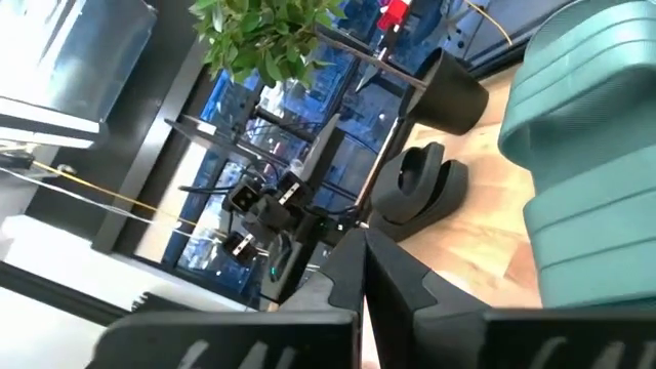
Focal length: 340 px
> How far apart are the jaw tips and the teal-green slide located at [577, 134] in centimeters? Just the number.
18.8
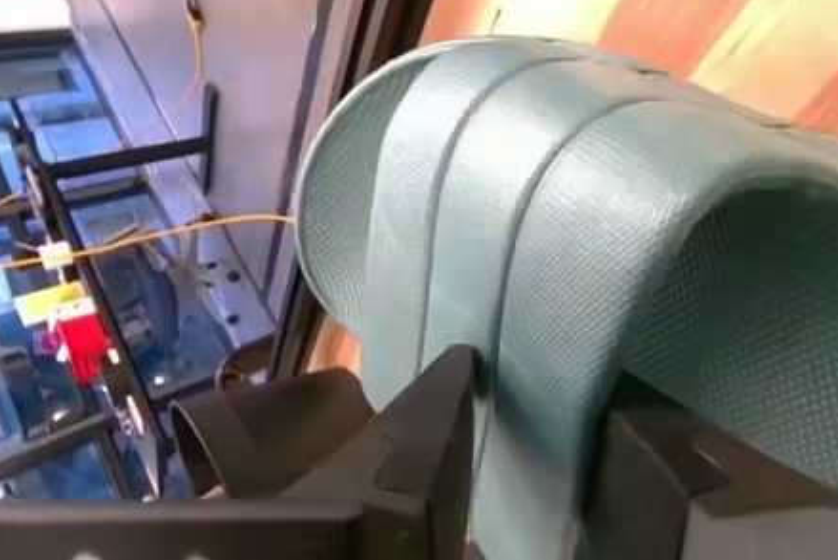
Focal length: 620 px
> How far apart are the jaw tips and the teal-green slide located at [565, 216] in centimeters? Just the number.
3.1
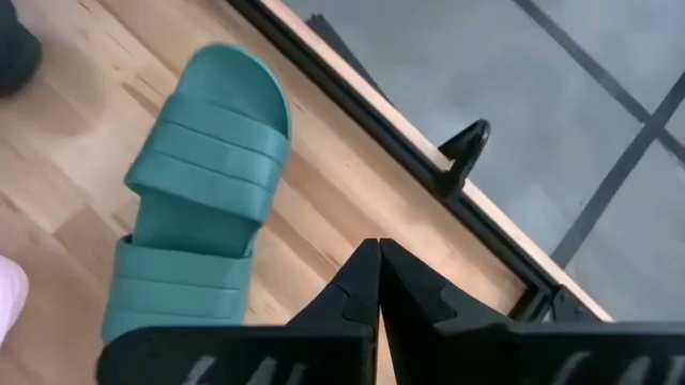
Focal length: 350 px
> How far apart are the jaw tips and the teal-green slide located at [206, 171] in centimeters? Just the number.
18.7
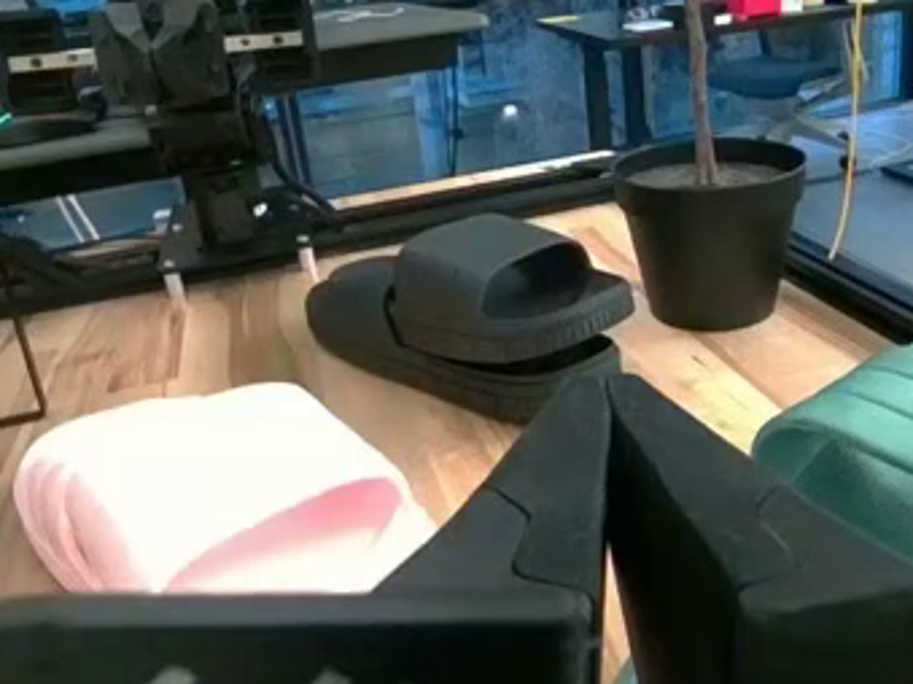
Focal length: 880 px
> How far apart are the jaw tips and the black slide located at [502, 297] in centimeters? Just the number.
35.1
